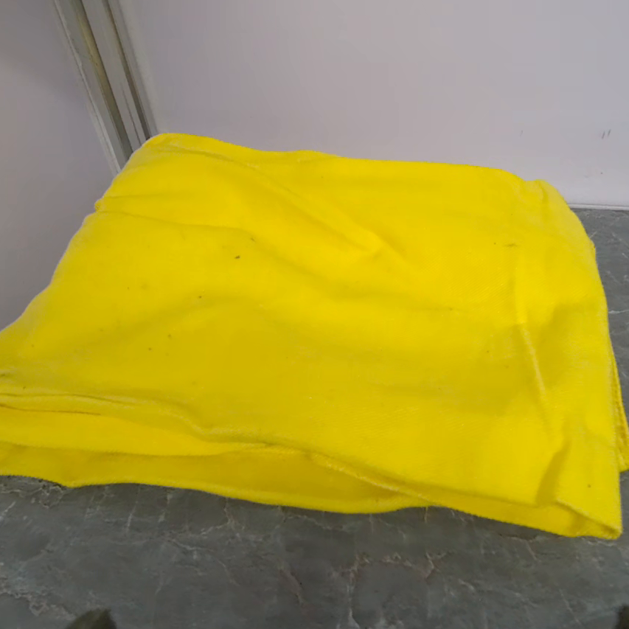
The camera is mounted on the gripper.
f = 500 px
What's the end-to-end length of the cloth at x=305, y=328? Answer in a sentence.
That's around 0.32 m.
